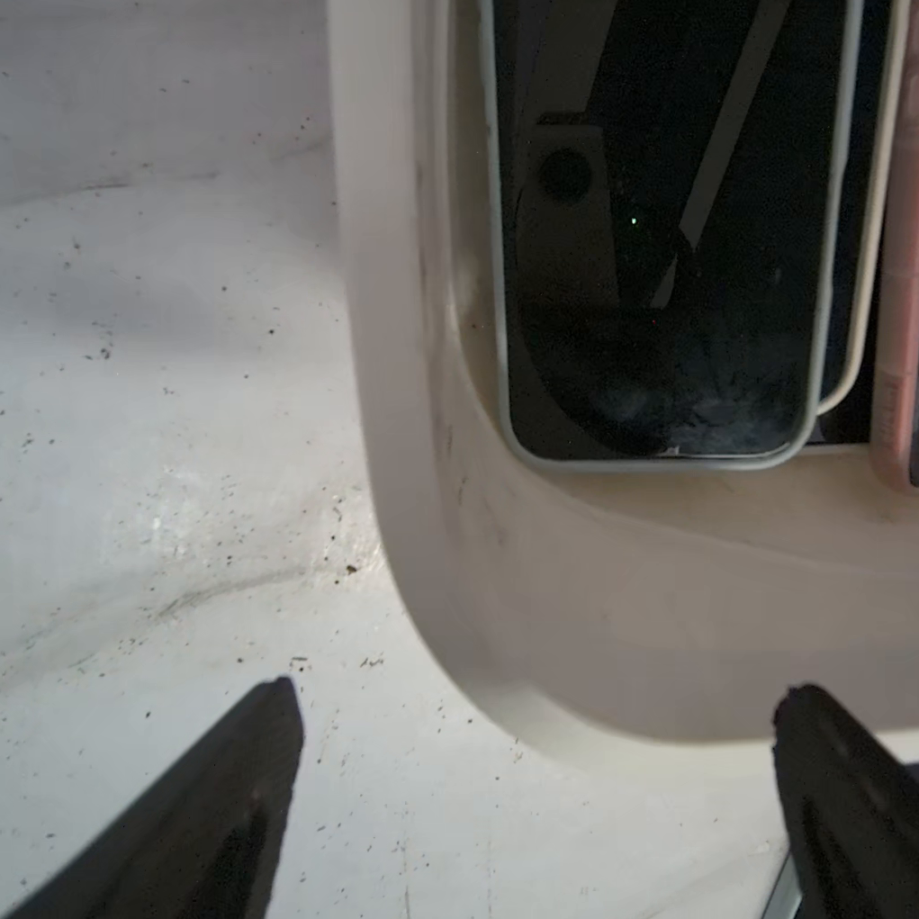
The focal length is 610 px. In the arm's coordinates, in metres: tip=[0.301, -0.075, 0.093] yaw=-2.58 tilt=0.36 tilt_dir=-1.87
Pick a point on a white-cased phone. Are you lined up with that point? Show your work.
White-cased phone: pixel (668, 170)
Going straight down, the gripper lands at: (546, 719)
Gap right in the image ~ 0.040 m
Gap up in the image ~ 0.081 m
Image right, in the arm's axes = (cos(yaw), sin(yaw)) = (cos(-2.58), sin(-2.58)) = (-0.846, -0.533)
Image up, in the arm's axes = (-sin(yaw), cos(yaw)) = (0.533, -0.846)
Move = gap right * image right + gap up * image up = 0.040 * (-0.846, -0.533) + 0.081 * (0.533, -0.846) = (0.009, -0.090) m
New position = tip + move = (0.301, -0.075) + (0.009, -0.090) = (0.310, -0.165) m
Length of the move = sqrt(0.009**2 + (-0.090)**2) = 0.090 m
Lined up (within 0.02 m)? 0.090 >= 0.02, so no
